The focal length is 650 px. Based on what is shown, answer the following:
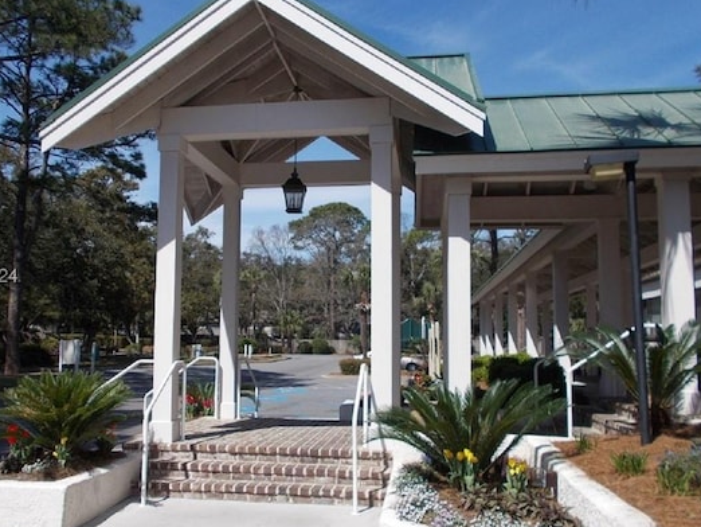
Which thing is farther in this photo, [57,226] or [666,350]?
[57,226]

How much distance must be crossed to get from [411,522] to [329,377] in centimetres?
2626

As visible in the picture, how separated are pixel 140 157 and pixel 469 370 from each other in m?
20.4

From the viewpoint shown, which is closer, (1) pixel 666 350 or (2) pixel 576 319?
(1) pixel 666 350

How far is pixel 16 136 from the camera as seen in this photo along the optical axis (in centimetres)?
2225

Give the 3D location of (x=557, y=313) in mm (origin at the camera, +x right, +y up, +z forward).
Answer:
(4429, -1080, 14083)

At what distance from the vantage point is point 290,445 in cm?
708

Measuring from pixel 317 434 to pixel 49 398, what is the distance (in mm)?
3187

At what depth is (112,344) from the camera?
50.6m

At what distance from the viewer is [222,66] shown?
7.98m

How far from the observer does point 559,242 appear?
13.7 m

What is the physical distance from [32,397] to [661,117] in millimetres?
8352

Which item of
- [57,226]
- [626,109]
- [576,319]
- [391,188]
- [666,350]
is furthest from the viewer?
[576,319]

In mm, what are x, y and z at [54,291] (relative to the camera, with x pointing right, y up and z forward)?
(-15495, -1440, 33697)

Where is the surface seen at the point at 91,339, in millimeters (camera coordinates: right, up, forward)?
(-15865, -4655, 39517)

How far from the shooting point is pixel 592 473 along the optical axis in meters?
5.08

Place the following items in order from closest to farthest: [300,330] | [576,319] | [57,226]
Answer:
[57,226]
[576,319]
[300,330]

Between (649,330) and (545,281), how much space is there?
15.9 m

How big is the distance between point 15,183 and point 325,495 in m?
22.9

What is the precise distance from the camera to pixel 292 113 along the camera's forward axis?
7.89 meters

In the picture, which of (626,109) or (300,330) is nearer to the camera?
(626,109)

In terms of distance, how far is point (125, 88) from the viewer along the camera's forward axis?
7421mm

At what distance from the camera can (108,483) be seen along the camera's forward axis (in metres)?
6.20
